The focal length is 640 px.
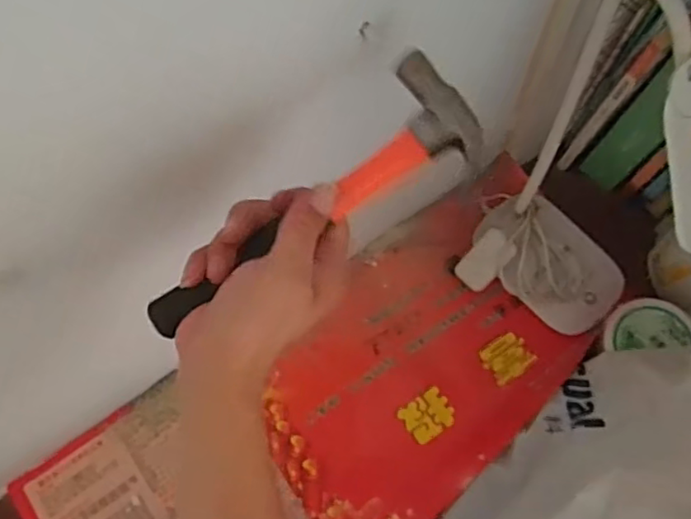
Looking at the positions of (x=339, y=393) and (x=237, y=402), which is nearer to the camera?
(x=237, y=402)

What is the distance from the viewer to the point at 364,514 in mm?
613

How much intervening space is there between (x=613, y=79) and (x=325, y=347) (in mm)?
389

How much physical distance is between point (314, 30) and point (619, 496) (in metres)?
0.412

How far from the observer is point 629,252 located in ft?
2.905

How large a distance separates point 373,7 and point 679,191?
25.1 cm

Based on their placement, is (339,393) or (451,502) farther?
(339,393)

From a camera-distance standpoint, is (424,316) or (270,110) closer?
(270,110)

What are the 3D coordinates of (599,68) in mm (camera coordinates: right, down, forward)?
(243, -181, 624)

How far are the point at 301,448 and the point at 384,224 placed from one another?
26.5 cm

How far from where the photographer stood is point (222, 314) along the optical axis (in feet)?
1.191

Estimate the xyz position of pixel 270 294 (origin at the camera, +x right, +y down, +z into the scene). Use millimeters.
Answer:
(-41, 20, 356)

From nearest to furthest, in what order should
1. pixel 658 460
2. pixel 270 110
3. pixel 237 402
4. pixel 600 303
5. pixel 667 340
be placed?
pixel 237 402
pixel 270 110
pixel 658 460
pixel 667 340
pixel 600 303

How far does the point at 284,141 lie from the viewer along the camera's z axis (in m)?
0.451

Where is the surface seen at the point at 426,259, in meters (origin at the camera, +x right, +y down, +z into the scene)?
(0.090, 0.001, 0.715)

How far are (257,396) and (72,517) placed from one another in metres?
0.386

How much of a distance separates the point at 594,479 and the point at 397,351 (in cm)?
24.2

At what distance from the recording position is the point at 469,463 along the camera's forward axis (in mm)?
609

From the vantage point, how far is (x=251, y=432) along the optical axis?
36.3cm

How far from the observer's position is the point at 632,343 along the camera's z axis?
64.1cm

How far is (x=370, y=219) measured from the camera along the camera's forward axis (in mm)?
713

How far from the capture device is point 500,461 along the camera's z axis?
0.591 m

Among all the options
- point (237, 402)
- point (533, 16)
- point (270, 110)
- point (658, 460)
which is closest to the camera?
point (237, 402)
